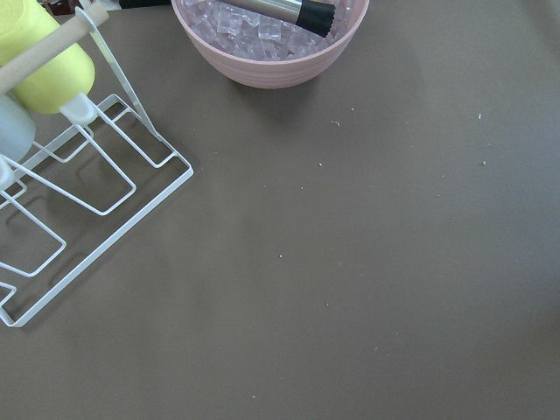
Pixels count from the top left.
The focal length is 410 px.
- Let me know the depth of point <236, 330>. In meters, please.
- Point <236, 330> sits about 0.388m away.
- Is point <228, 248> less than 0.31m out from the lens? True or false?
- False
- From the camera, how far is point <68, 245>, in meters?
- Maybe 0.410m.
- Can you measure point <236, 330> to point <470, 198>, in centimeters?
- They're about 28.0cm apart.
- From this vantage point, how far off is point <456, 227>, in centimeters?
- Maybe 42.4cm.
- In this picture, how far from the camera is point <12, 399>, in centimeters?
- Approximately 36.5cm.
